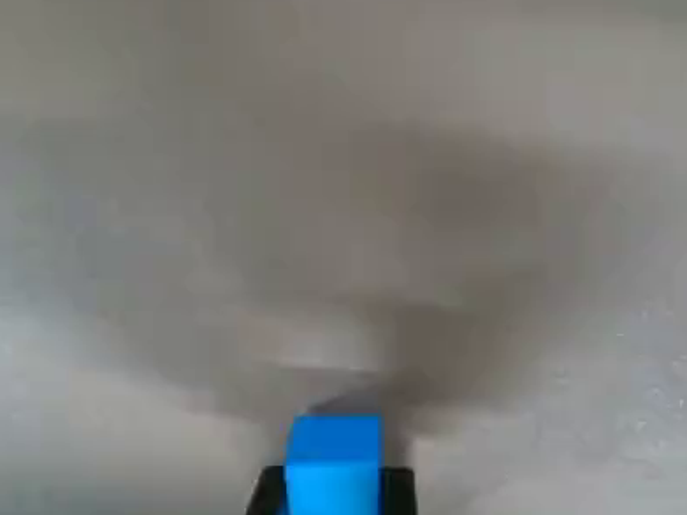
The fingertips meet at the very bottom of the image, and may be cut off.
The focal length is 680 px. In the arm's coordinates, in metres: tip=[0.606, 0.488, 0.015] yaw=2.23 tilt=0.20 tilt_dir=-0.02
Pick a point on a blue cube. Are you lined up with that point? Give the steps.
Blue cube: pixel (334, 493)
Going straight down, the gripper lands at: (342, 496)
Offset right in the picture ≈ 0.001 m
Offset up in the picture ≈ 0.012 m
Picture right, in the arm's axes = (cos(yaw), sin(yaw)) = (cos(2.23), sin(2.23)) = (-0.612, 0.790)
Picture up, in the arm's axes = (-sin(yaw), cos(yaw)) = (-0.790, -0.612)
Move = offset right × picture right + offset up × picture up = 0.001 × (-0.612, 0.790) + 0.012 × (-0.790, -0.612) = (-0.010, -0.007) m
Goal = tip + move = (0.606, 0.488) + (-0.010, -0.007) = (0.596, 0.481) m
Length of the move = √((-0.010)² + (-0.007)²) = 0.012 m
Lined up (within 0.02 m)? 0.012 < 0.02, so yes
